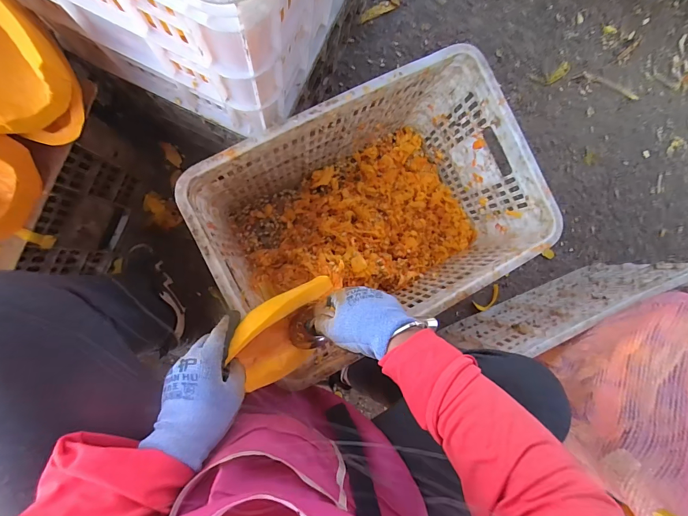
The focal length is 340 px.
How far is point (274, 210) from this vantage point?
0.763 metres

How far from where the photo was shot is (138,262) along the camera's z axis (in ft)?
2.213

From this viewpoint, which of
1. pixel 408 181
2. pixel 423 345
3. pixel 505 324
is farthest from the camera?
pixel 408 181

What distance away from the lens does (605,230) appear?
2.859ft

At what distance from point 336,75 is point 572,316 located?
2.324 feet

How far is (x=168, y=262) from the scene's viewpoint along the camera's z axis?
78.1 cm

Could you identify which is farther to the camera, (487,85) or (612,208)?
(612,208)

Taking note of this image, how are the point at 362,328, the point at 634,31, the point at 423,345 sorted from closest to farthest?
1. the point at 423,345
2. the point at 362,328
3. the point at 634,31

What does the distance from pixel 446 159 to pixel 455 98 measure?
14.6 centimetres

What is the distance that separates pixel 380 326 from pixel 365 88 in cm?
36.0

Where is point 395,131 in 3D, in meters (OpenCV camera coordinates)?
(0.115, -0.285, 0.772)

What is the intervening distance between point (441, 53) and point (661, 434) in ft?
1.972

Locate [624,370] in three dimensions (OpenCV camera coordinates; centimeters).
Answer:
(39.5, 15.8, 48.2)

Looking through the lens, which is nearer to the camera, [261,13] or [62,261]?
[261,13]

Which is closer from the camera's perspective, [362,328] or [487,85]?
[362,328]

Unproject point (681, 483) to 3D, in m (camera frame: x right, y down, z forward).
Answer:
(0.398, 0.266, 0.405)

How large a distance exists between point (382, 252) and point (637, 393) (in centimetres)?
44.9

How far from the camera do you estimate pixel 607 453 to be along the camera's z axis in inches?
18.48

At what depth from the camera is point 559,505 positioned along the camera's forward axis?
0.251m

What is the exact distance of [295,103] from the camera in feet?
1.790

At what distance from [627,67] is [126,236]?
1.302m

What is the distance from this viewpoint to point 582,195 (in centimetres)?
86.8

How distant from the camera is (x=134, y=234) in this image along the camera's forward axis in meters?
0.743
